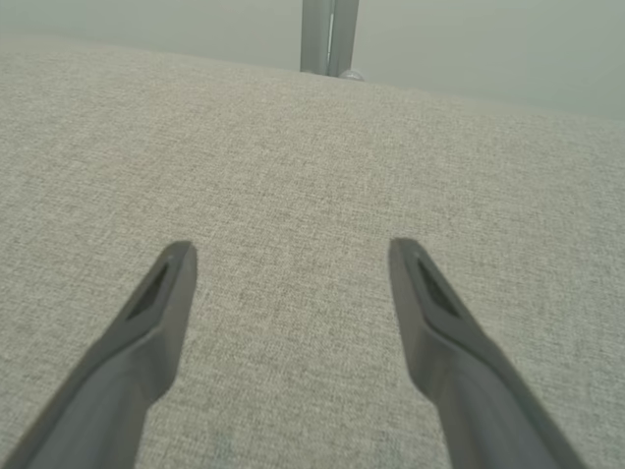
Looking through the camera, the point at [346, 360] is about 16.3 cm away.
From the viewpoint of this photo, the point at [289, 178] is 23.4 cm away.
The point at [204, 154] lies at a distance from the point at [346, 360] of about 13.4 cm.
